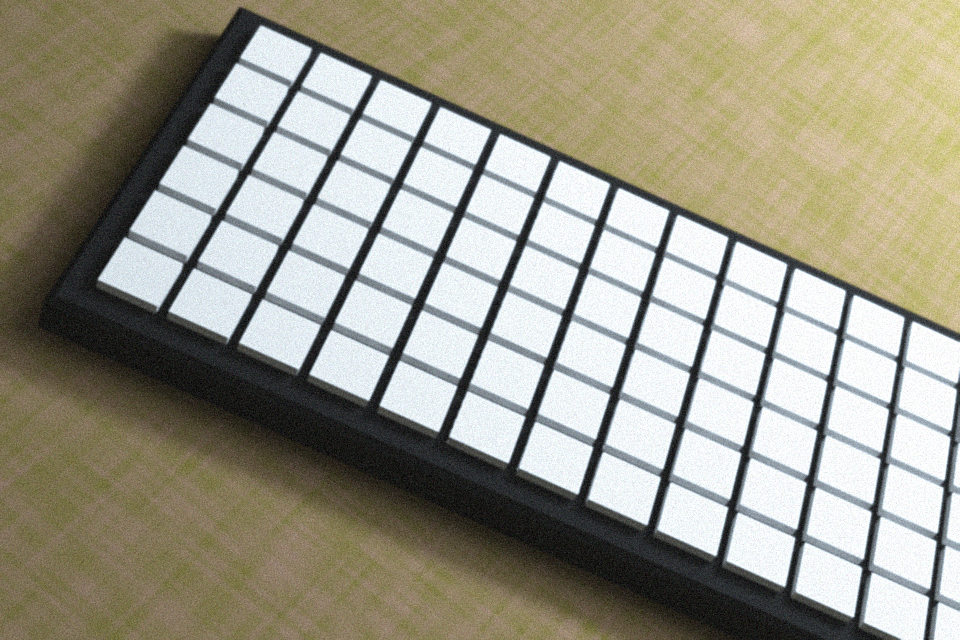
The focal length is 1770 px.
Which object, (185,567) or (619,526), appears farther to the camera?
(619,526)

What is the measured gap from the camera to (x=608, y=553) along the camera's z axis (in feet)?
1.438

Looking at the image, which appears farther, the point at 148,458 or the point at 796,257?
the point at 796,257

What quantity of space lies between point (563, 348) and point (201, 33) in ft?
0.497

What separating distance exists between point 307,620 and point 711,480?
0.113 m

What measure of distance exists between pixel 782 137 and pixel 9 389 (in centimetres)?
27.4

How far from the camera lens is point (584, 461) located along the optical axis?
0.448 m

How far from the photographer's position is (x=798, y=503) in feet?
1.514

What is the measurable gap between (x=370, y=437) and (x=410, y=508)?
0.072 feet

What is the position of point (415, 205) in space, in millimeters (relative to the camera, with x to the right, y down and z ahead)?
(-18, -31, 486)

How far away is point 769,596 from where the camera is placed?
443 mm

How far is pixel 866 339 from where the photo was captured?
20.02 inches

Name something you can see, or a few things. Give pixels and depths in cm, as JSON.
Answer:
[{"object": "keyboard", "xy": [532, 346], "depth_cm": 46.7}]

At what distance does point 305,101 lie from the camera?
0.498 m

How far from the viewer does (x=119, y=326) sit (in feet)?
1.422

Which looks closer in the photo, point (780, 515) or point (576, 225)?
point (780, 515)

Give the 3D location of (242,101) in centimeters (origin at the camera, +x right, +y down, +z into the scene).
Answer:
(-6.6, -6.1, 49.0)

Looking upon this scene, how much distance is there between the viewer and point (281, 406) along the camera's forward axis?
43.5 cm
